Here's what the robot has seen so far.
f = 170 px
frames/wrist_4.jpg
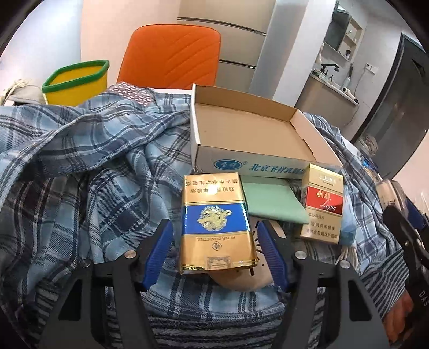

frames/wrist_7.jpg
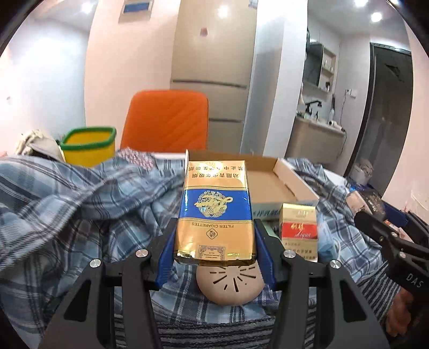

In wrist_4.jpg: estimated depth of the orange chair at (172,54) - 0.428 m
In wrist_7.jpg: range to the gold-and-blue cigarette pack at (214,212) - 0.109 m
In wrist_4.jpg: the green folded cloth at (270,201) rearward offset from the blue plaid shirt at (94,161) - 0.035 m
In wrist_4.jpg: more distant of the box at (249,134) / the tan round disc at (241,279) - The box
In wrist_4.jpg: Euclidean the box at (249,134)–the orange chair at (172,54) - 0.437 m
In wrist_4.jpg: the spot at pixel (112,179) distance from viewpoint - 0.147 m
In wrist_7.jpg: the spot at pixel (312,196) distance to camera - 0.279 m
